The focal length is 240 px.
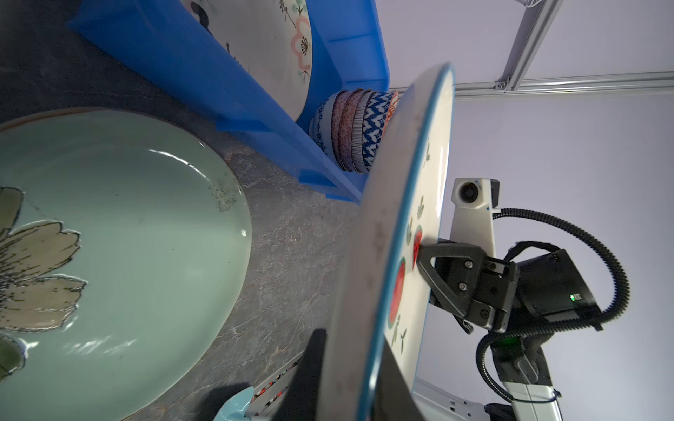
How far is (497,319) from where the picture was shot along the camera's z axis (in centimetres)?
22.0

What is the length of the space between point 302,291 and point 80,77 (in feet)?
1.212

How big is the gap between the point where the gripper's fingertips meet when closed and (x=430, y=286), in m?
0.152

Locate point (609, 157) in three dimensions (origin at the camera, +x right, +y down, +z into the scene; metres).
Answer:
(0.743, -0.129, 0.657)

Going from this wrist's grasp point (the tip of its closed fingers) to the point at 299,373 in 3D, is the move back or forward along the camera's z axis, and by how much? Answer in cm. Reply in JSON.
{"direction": "back", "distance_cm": 2.5}

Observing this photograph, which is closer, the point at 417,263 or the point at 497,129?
the point at 417,263

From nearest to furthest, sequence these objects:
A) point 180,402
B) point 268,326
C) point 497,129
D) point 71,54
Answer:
point 71,54 < point 180,402 < point 268,326 < point 497,129

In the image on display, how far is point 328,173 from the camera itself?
259mm

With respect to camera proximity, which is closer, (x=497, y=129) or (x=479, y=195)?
(x=479, y=195)

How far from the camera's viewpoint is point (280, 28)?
0.907 ft

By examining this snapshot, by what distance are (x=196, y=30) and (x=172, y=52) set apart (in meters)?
0.035

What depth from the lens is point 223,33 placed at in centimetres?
20.8

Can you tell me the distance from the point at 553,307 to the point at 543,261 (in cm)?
4.5

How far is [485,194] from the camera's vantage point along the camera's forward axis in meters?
0.254

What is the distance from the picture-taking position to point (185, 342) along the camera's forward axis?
210 millimetres

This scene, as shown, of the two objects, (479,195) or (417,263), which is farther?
(479,195)

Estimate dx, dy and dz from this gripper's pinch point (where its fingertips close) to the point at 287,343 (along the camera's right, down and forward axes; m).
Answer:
(-0.091, 0.165, 0.307)

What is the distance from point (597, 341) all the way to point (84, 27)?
1049 millimetres

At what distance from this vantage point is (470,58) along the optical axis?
2.262 feet

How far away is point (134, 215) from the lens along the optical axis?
17.0cm

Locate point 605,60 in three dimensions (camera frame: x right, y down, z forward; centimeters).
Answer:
(68.9, -35.8, 61.7)

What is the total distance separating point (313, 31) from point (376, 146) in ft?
0.650

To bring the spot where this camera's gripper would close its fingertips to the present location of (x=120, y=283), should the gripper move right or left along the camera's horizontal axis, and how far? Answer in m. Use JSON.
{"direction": "left", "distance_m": 0.156}

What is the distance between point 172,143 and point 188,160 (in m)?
0.018

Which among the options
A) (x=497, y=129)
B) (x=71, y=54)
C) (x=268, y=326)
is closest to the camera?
(x=71, y=54)

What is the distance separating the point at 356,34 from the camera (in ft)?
1.175

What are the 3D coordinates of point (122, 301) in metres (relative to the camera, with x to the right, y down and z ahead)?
(-0.157, 0.063, 0.170)
